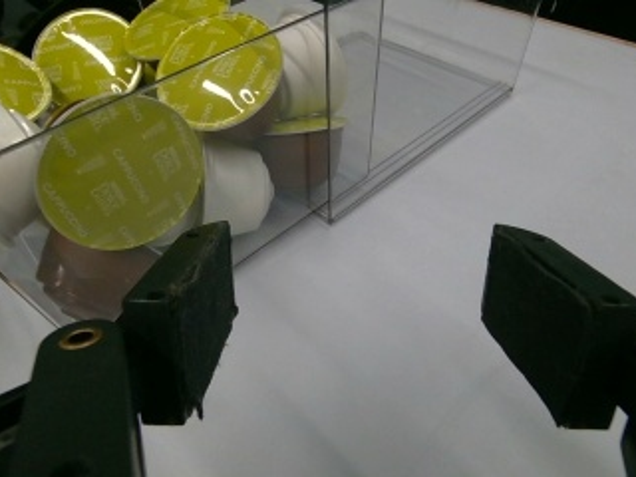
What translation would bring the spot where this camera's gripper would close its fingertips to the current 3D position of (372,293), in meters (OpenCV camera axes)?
(0.015, 0.019, 0.087)

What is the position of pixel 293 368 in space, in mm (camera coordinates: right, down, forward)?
(-10, 53, 177)

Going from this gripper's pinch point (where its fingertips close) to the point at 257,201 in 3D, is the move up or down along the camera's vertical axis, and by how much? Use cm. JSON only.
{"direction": "up", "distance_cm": 2.3}

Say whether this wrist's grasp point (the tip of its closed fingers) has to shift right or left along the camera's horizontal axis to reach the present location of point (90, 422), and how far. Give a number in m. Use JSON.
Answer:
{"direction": "left", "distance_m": 0.037}

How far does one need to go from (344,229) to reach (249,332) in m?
0.074

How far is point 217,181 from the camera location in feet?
0.562

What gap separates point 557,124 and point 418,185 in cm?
11.7

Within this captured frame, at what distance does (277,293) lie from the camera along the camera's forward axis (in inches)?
7.96

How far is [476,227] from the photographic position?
0.224m

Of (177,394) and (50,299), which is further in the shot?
(50,299)

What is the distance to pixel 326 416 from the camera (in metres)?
0.164

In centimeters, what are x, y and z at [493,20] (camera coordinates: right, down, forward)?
(11.5, -14.2, 27.8)

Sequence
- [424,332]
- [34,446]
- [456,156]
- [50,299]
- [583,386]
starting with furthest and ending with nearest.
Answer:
1. [456,156]
2. [424,332]
3. [50,299]
4. [583,386]
5. [34,446]

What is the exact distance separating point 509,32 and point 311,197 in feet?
0.574

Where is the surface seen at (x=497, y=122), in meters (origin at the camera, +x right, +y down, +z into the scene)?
(0.121, -0.078, 0.287)

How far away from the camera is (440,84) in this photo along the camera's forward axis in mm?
313

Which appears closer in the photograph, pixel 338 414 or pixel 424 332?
pixel 338 414

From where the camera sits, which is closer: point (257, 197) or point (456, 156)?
point (257, 197)

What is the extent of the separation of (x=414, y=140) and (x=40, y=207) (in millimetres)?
208

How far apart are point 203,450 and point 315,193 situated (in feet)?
0.408

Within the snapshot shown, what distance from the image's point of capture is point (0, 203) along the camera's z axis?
121mm

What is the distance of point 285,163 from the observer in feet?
0.638

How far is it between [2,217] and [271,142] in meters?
0.098

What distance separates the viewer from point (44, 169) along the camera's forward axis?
124 millimetres

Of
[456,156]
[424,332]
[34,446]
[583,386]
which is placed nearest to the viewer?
[34,446]

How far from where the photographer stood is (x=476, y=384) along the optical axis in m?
0.169

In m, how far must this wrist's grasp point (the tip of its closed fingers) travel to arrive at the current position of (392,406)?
0.080
